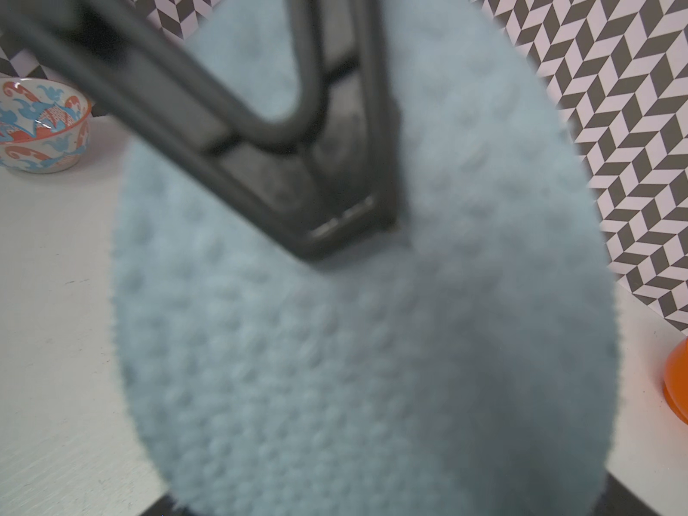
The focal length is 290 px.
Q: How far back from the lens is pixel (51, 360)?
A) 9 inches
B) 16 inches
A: A
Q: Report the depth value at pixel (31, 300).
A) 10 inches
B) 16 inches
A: A
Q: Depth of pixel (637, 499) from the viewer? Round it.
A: 2 inches
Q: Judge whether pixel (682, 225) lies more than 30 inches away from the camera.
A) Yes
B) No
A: B
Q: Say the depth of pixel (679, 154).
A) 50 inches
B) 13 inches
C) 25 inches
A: B
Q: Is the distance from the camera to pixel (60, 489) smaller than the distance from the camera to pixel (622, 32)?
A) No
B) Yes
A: B
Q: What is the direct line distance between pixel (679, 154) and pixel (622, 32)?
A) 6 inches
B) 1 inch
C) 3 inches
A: A
